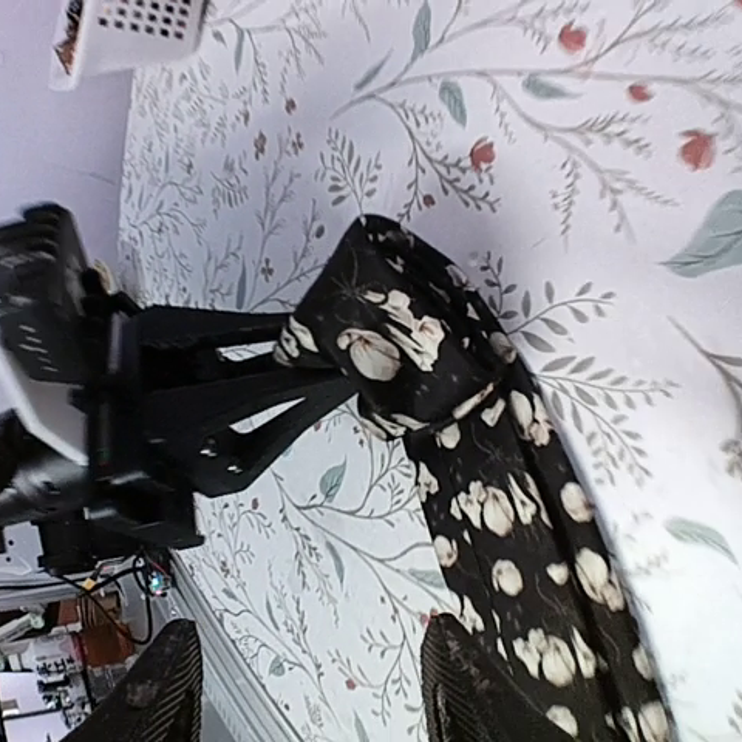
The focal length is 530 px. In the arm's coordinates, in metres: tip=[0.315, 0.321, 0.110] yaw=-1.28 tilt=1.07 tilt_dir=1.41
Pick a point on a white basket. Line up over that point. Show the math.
White basket: at (124, 34)
Going straight down, the gripper lands at: (573, 525)
Error right in the picture ~ -0.286 m
Error up in the picture ~ 0.300 m
Picture right, in the arm's axes = (cos(yaw), sin(yaw)) = (cos(-1.28), sin(-1.28)) = (0.287, -0.958)
Picture up, in the arm's axes = (-sin(yaw), cos(yaw)) = (0.958, 0.287)
Move = error right * picture right + error up * picture up = -0.286 * (0.287, -0.958) + 0.300 * (0.958, 0.287) = (0.205, 0.360) m
New position = tip + move = (0.315, 0.321) + (0.205, 0.360) = (0.520, 0.681) m
Distance to move = sqrt(0.205**2 + 0.360**2) = 0.414 m
Lined up to begin with (within 0.02 m)? 0.414 >= 0.02, so no
